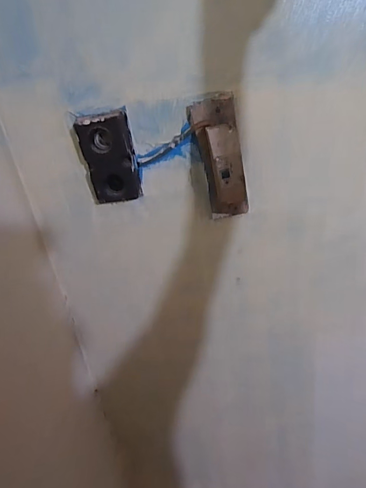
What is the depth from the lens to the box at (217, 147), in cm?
51.5
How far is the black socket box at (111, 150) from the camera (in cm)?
54.5
